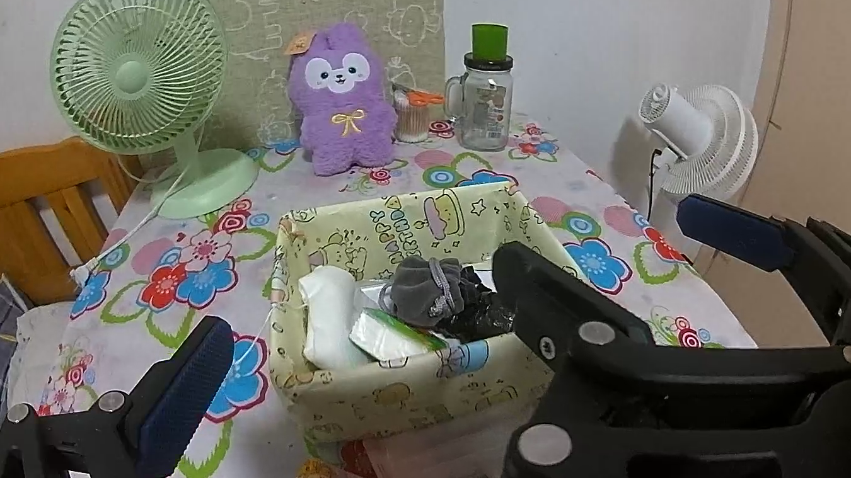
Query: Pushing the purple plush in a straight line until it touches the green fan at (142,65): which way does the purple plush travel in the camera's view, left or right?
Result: Left.
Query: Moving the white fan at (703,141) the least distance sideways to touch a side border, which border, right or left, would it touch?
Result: Right.
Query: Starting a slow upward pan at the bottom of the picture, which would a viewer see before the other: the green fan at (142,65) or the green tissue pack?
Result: The green tissue pack.
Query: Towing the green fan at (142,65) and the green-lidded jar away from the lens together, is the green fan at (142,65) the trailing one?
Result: Yes.
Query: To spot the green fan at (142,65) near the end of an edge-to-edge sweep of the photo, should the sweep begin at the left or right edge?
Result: Right.
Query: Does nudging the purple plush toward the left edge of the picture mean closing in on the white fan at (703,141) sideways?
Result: No.
